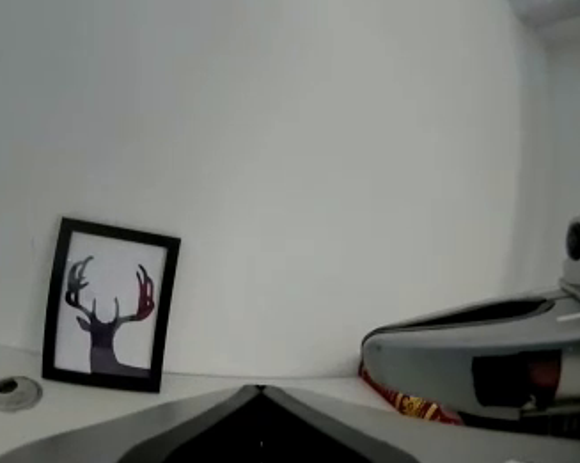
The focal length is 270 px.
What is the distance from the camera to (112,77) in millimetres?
284

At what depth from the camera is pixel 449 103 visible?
52.2cm

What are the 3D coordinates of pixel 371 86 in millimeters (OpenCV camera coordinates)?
(145, -253, 439)

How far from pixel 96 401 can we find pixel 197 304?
0.181 meters

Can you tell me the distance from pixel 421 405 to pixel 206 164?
46.2cm

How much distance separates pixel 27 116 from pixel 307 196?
1.344ft

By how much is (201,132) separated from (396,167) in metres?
0.335

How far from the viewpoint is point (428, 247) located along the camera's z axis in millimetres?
518

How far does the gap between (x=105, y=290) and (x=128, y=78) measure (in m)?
0.278

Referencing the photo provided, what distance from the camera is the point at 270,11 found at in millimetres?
359

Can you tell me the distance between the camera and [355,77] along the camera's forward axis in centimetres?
42.5

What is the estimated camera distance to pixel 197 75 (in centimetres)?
32.8

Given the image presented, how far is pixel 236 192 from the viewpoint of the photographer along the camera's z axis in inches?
14.21

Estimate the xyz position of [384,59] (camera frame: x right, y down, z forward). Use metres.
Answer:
(0.177, -0.316, 0.446)

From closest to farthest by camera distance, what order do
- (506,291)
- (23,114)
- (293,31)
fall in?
(23,114), (293,31), (506,291)

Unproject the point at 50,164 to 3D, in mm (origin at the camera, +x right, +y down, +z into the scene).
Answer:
(-300, -93, 260)

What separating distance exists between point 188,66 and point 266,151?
6.36 inches

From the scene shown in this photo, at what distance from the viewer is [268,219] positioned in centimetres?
38.1

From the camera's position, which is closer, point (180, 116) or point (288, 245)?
point (180, 116)

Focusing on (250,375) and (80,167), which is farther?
(250,375)

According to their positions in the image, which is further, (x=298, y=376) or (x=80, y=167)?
(x=298, y=376)

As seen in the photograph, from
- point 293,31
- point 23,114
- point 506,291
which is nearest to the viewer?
point 23,114

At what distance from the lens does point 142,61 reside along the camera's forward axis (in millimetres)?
297
